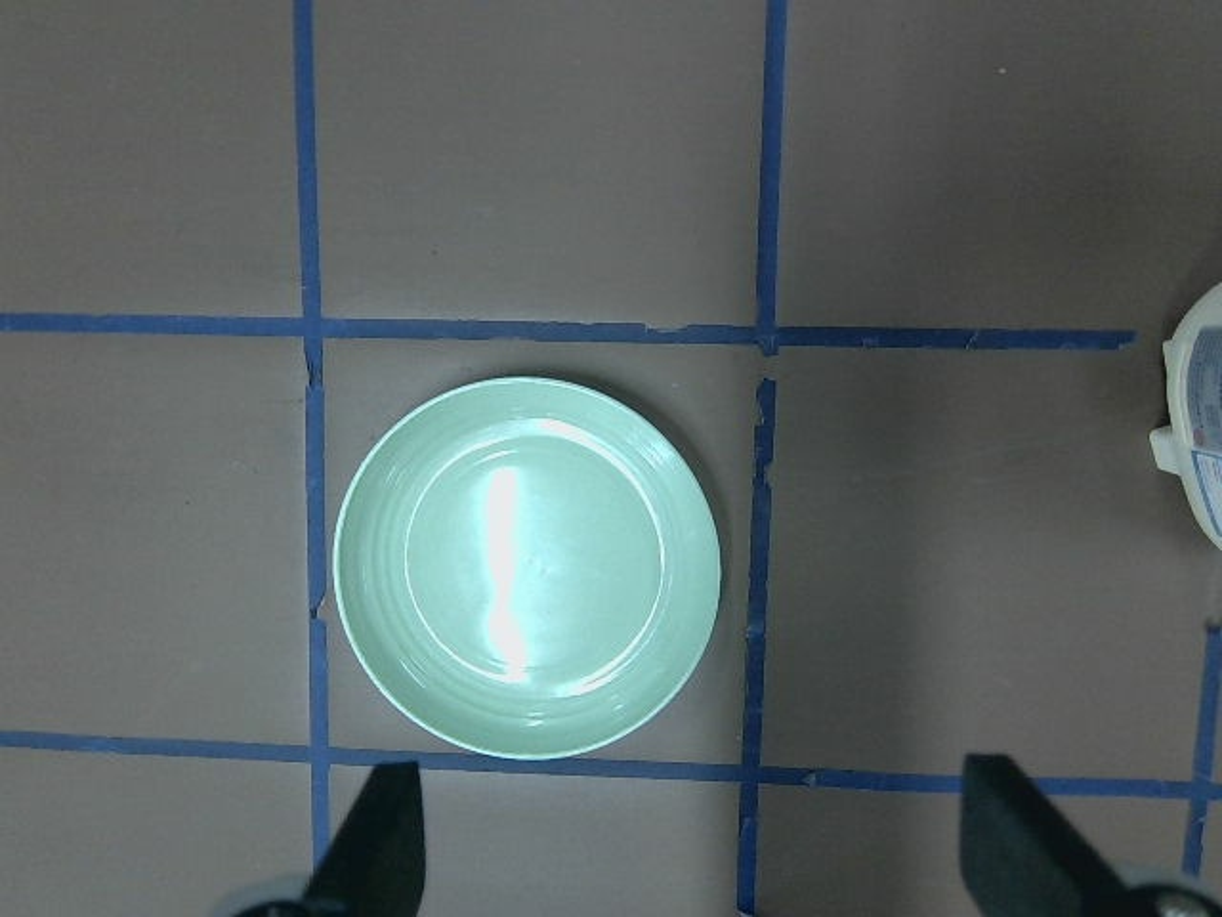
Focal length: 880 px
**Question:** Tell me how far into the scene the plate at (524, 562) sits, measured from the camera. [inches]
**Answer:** 19.0 in

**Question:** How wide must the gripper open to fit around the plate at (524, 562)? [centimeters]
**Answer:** 20.6 cm

